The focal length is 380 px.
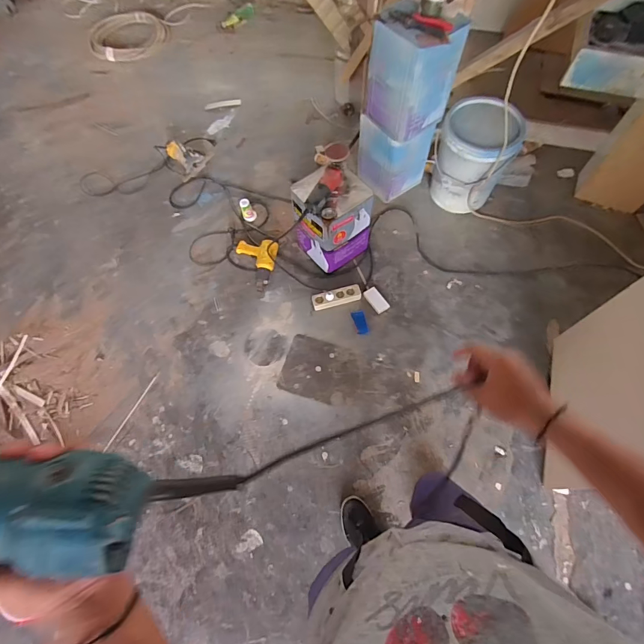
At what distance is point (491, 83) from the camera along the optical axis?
71.30 inches

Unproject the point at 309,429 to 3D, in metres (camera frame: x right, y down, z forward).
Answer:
(-0.045, 0.393, 1.380)

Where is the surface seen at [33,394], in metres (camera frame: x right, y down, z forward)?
(-1.119, 0.284, 1.469)

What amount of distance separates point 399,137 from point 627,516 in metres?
1.44

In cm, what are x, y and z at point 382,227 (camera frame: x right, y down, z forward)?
(28.4, -44.0, 175.9)

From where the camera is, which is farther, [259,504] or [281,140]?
[281,140]

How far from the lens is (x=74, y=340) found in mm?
1577

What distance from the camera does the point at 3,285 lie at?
1.69m

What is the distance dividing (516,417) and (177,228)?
1743mm

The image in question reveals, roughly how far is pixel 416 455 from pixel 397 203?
1166 mm

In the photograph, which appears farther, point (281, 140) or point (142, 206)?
point (281, 140)

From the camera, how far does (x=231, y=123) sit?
2.10 m

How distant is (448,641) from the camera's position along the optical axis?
257mm

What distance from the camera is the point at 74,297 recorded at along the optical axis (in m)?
1.68

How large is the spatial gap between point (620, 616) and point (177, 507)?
143.2 cm

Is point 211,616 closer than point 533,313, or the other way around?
point 211,616

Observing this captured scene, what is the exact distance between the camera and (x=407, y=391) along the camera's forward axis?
1401 mm

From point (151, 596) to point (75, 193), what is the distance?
1.84 m

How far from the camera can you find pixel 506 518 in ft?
4.08

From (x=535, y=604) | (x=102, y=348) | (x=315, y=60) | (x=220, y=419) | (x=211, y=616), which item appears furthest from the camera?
(x=315, y=60)

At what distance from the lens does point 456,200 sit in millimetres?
1683

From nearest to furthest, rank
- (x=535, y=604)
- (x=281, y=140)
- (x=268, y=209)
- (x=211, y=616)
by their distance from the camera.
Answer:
(x=535, y=604) < (x=211, y=616) < (x=268, y=209) < (x=281, y=140)

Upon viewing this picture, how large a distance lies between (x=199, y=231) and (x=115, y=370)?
2.364 feet
